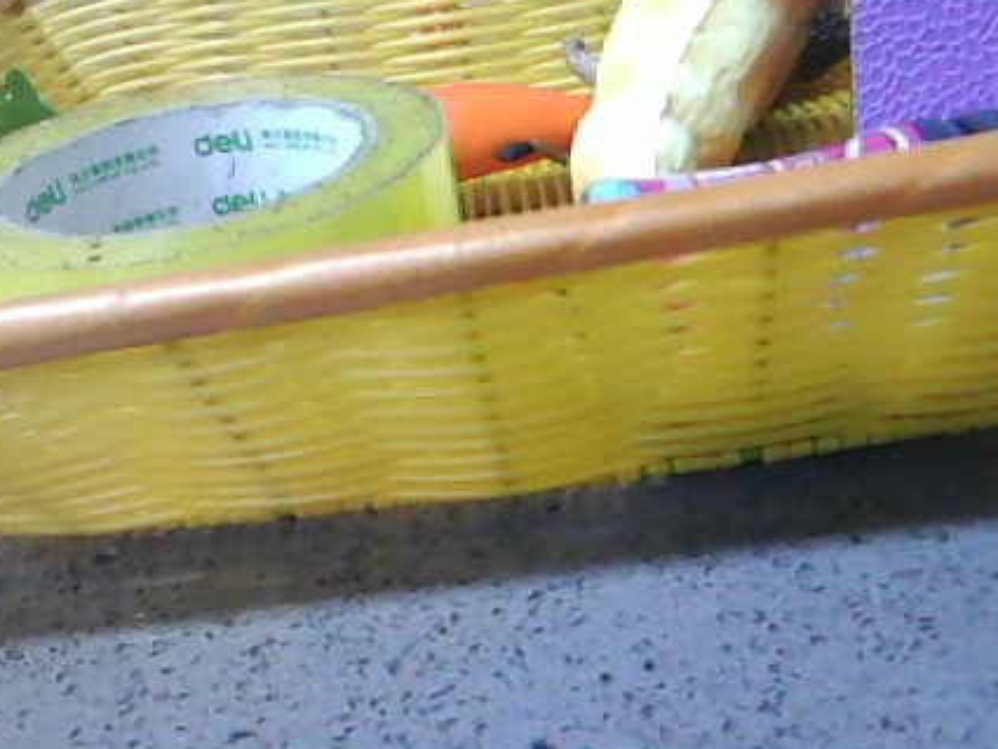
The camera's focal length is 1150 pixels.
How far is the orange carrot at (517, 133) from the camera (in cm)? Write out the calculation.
Real size ~ 2.3 cm
Edges: (506, 82), (525, 164)
Size in the image = sqrt((525 - 506)**2 + (164 - 82)**2) = 84 px
Depth = focal length * real size / size in the image = 1150 * 2.3 / 84 = 31.5 cm
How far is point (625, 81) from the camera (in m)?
0.30
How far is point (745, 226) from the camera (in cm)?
16.0
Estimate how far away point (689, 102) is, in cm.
28.8
